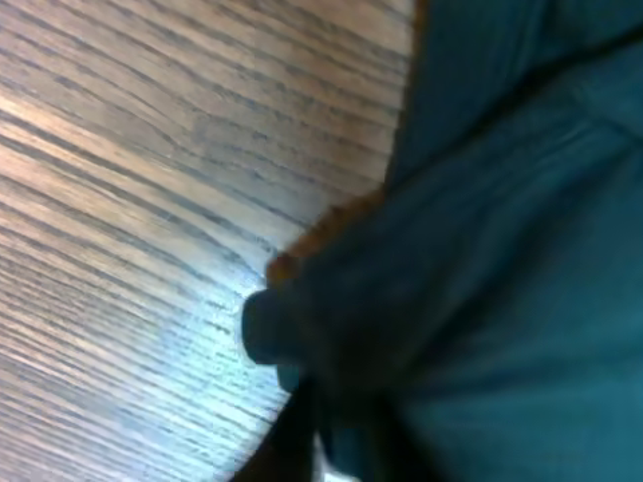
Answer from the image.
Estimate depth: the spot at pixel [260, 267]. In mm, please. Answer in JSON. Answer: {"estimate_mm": 103}
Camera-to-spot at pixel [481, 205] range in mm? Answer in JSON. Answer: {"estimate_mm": 95}
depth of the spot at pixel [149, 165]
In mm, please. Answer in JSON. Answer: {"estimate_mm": 98}
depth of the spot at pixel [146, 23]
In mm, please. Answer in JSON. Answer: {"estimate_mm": 88}
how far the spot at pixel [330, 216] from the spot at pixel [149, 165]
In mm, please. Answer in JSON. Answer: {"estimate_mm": 42}
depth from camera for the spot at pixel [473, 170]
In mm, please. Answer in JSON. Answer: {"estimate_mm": 92}
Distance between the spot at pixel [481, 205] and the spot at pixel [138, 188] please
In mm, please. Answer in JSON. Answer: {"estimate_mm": 77}
